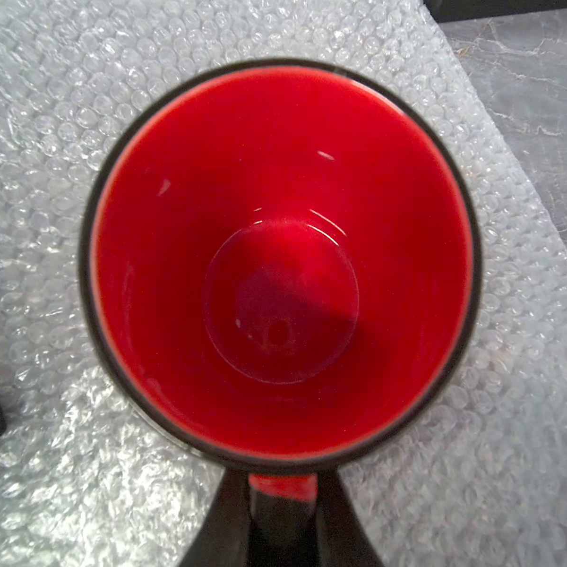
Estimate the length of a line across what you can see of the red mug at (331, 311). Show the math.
Actual span ≈ 8.1 cm
Endpoints: (85, 312), (476, 311)
Apparent span = √((476 - 85)² + (312 - 311)²) = 391 px
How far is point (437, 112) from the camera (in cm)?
20.0
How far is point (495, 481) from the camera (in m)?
0.143
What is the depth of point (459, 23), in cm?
22.5
